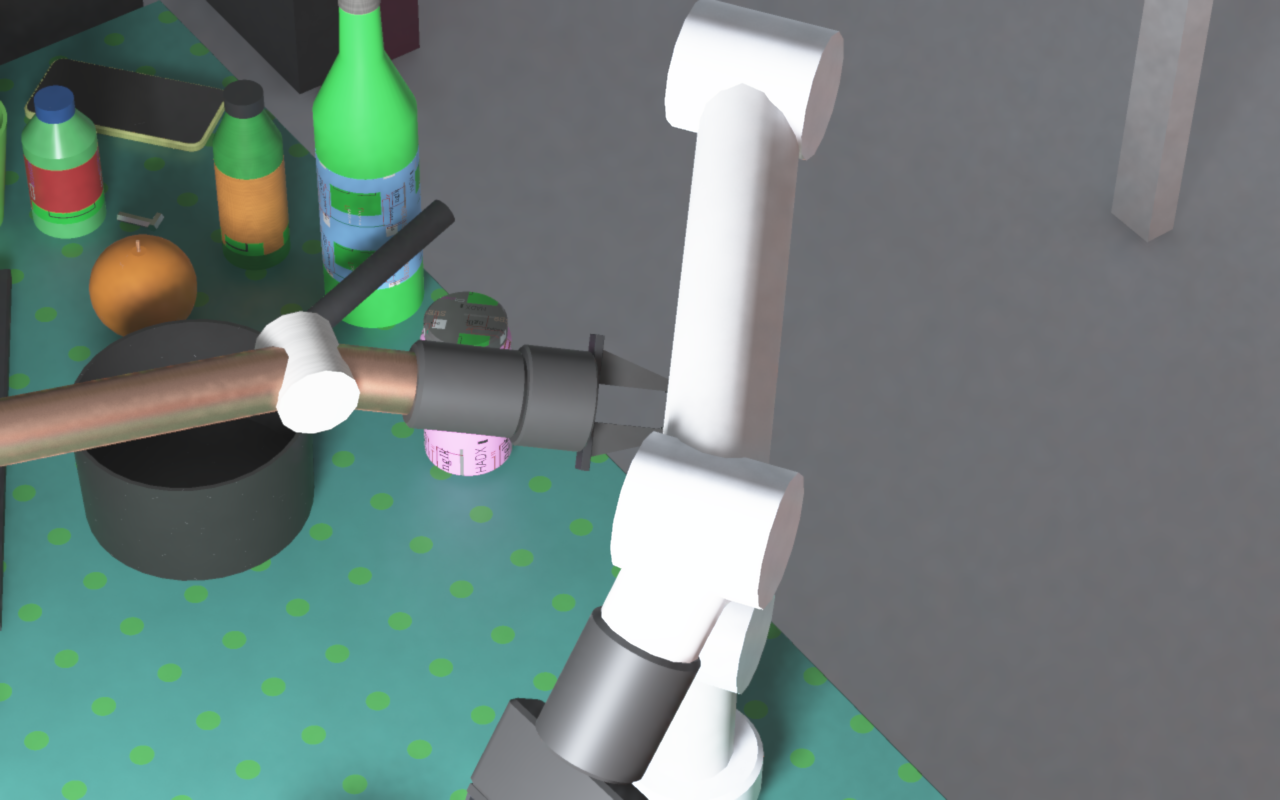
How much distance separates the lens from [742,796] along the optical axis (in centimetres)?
219.4

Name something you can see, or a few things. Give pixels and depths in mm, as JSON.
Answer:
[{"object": "pot", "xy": [217, 452], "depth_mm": 2438}, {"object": "bottle", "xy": [250, 181], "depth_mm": 2516}]

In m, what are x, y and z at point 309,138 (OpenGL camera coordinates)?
(-0.403, 0.319, -4.082)

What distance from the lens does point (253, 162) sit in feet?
8.215

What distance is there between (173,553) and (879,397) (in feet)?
5.161

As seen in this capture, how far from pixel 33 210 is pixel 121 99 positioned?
15.3cm

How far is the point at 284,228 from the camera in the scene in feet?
8.435

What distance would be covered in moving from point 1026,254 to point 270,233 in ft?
5.193

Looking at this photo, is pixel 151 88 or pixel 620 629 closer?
pixel 620 629

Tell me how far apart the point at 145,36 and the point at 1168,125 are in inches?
58.01

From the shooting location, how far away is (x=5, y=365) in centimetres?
248.4

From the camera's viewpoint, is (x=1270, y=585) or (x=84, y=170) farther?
(x=1270, y=585)

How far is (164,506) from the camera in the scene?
229.8 centimetres

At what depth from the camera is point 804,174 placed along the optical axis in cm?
405.1

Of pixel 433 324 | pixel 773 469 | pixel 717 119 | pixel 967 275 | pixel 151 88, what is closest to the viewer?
pixel 773 469

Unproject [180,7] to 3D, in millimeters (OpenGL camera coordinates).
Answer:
(-585, 500, -4256)

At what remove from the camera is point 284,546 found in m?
2.377

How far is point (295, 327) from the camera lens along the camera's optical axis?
7.195ft
